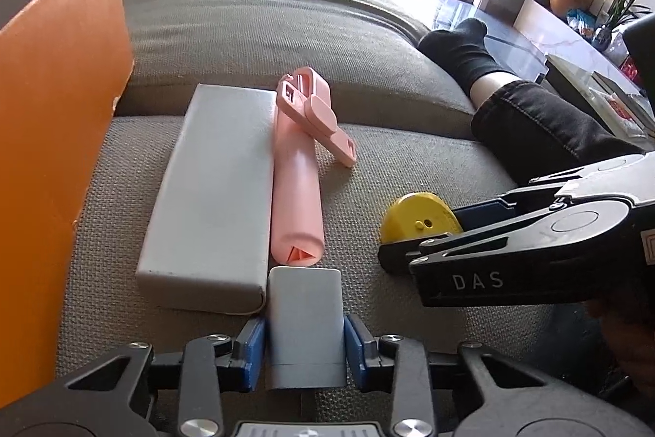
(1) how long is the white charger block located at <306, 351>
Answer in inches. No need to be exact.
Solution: 2 inches
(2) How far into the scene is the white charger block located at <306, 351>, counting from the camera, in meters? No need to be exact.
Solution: 0.13 meters
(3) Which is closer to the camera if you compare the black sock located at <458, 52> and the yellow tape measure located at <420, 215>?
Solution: The yellow tape measure
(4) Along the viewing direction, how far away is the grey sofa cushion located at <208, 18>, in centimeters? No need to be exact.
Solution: 34 centimeters
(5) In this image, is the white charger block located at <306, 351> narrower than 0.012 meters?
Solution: No
